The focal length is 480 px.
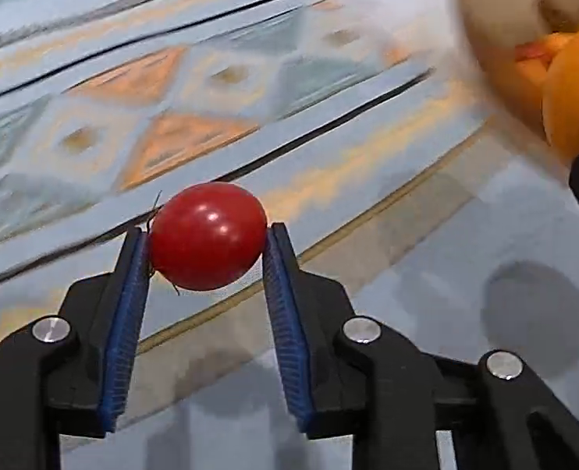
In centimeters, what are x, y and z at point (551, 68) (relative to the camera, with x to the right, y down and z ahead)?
(8.4, -4.6, 12.9)

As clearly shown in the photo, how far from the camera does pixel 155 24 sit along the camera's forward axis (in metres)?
0.31

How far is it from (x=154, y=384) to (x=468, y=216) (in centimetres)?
17.6

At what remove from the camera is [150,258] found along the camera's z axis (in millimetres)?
115

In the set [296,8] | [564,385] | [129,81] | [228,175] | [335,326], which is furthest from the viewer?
[296,8]

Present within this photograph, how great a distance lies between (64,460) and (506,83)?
0.974ft

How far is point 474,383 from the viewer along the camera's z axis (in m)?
0.08

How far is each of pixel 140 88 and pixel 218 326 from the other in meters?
0.16

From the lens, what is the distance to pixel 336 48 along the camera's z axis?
1.059 ft

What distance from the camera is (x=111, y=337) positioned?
0.273ft

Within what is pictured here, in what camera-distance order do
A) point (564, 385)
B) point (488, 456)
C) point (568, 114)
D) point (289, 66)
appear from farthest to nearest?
point (289, 66), point (564, 385), point (568, 114), point (488, 456)

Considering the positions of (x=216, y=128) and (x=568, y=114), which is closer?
(x=568, y=114)

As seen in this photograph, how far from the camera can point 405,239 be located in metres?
0.24

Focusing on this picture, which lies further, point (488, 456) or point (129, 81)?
point (129, 81)

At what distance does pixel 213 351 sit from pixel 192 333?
1.2 cm

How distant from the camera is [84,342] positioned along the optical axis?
79mm

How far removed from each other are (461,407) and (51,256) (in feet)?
0.63

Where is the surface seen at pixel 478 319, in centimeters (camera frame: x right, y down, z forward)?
(9.0, 4.3, 21.5)

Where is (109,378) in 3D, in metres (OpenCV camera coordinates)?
(-0.029, 0.025, 0.075)

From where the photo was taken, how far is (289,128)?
272 mm

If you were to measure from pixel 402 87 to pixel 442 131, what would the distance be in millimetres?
45

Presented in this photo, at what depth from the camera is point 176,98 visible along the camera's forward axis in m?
0.27
